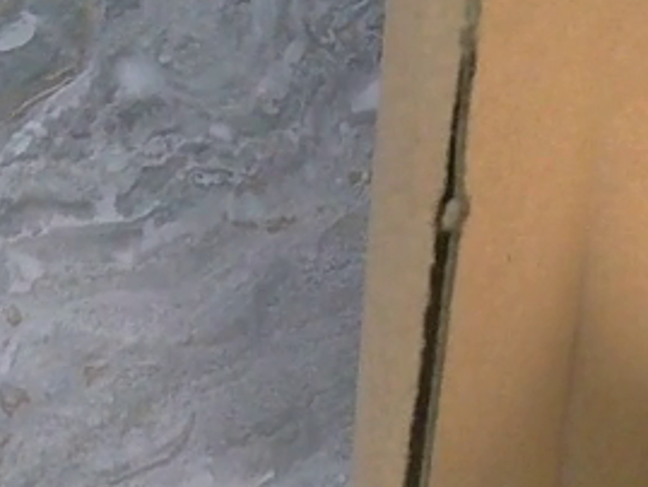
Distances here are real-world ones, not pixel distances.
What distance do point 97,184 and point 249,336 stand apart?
95 millimetres

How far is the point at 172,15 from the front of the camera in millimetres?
389

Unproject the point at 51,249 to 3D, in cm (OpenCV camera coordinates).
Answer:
(-11.2, 0.3, 39.5)

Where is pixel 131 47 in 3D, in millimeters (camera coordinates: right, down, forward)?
(-77, -78, 395)

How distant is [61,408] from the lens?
380 millimetres

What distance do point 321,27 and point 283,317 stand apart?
0.352 ft

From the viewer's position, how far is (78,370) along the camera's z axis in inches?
14.95

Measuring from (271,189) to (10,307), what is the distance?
128mm

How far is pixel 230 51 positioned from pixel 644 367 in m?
0.201

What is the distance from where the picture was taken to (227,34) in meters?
0.377

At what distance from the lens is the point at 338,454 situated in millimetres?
329

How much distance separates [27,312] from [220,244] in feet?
0.309

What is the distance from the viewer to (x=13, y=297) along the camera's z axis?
1.309 feet

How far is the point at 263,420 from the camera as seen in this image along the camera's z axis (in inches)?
13.50

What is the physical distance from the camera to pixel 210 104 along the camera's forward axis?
0.375m

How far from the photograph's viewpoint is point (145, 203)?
0.380 metres

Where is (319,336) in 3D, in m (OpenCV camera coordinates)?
(-0.002, 0.034, 0.340)

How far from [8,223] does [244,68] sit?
0.123 meters
